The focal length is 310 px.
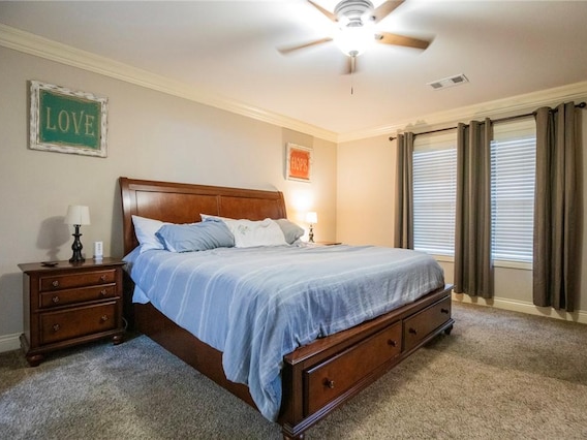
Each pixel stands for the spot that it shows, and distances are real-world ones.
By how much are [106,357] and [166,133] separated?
2.20 m

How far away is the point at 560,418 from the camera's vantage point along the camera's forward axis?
1657mm

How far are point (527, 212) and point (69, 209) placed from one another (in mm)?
4612

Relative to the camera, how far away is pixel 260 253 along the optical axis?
2627 millimetres

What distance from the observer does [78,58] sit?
2.76 metres

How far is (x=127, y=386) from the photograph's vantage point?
198cm

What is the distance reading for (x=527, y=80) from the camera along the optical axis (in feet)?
10.3

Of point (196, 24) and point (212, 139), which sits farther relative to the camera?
point (212, 139)

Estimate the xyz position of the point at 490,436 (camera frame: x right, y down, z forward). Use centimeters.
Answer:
(97, 107, 152)

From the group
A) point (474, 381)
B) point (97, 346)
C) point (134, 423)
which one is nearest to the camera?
point (134, 423)

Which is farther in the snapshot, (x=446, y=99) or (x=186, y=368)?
(x=446, y=99)

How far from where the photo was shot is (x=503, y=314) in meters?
3.47

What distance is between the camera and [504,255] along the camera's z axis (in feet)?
12.2

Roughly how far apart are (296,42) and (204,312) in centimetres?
218

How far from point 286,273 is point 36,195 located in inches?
90.2

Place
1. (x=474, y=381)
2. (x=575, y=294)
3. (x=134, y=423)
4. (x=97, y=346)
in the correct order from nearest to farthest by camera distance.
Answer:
(x=134, y=423), (x=474, y=381), (x=97, y=346), (x=575, y=294)

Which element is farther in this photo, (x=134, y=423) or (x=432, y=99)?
(x=432, y=99)

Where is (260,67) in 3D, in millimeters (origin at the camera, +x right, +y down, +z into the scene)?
(-309, -1458, 2991)

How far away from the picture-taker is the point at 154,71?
3133 millimetres

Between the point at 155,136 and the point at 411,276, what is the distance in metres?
2.83

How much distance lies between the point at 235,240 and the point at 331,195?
8.60ft

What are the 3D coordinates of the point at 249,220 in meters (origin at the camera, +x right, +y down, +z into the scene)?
(-0.52, 0.01, 3.75)

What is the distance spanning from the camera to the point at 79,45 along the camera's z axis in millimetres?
2665
